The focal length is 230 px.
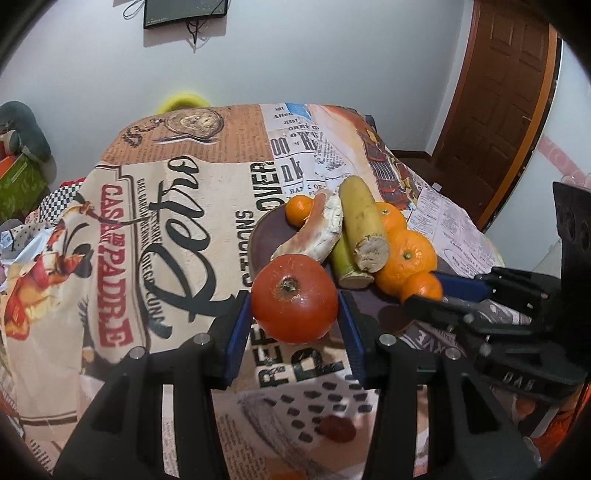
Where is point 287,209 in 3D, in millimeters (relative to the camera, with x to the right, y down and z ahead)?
(-10, -32, 253)

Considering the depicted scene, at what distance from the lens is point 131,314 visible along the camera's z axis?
0.16 meters

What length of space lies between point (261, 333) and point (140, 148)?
369 millimetres

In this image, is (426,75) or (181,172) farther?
(426,75)

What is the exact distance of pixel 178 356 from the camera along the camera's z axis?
0.06 metres

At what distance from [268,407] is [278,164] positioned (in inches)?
13.49

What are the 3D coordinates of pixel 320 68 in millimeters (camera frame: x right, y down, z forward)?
(141, -983, 1040)

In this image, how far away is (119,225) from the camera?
236 millimetres

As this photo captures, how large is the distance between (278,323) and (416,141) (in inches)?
86.80

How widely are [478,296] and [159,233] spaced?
31.0 cm

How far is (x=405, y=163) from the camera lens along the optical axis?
1.76 metres

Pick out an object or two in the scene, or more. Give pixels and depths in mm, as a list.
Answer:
- grape (337,428): 116 mm
- tomato (294,300): 103 mm

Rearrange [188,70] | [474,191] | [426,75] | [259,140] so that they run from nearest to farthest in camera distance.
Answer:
[259,140]
[188,70]
[426,75]
[474,191]

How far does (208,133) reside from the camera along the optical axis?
387 millimetres

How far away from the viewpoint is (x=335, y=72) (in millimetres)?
1083

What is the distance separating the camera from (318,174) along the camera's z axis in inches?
13.94

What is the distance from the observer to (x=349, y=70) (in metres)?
1.09

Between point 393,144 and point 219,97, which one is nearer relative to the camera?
point 219,97
